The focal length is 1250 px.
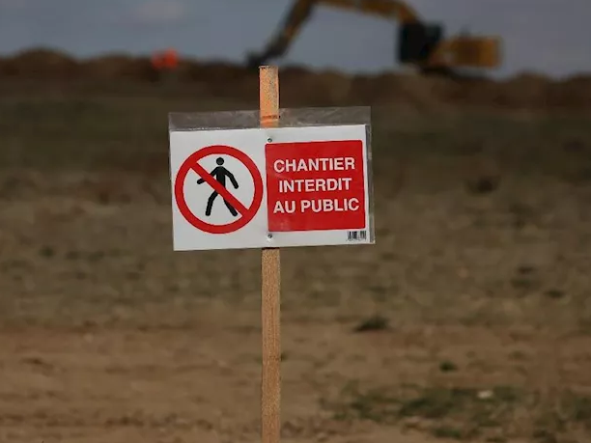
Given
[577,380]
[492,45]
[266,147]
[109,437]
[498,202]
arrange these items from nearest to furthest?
[266,147] < [109,437] < [577,380] < [498,202] < [492,45]

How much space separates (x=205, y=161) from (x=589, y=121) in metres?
34.9

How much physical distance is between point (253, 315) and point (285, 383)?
128 inches

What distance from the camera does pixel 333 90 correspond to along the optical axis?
4935 centimetres

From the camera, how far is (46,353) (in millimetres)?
12856

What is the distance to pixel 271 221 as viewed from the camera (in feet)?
17.9

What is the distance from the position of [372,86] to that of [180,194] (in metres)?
44.2

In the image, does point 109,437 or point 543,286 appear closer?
point 109,437

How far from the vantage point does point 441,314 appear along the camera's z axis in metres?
15.0

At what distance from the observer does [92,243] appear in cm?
1969

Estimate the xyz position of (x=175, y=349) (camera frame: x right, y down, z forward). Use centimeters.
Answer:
(-127, 135, 1320)

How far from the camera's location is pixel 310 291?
1625cm

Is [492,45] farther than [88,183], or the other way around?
[492,45]

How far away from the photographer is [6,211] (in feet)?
72.5

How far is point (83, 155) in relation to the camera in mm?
28971

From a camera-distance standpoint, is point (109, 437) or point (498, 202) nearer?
point (109, 437)

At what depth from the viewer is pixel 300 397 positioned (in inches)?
446

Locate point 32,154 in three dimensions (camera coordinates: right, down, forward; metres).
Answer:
(-6.11, -1.55, 28.90)

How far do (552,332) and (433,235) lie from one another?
21.6 ft

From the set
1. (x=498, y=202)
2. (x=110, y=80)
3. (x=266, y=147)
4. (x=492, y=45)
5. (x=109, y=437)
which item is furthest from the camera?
(x=110, y=80)

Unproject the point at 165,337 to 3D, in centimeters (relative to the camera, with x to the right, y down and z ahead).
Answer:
(-143, 128, 1380)

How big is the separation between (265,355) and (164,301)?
10251 millimetres

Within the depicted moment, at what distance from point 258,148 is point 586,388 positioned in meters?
7.08
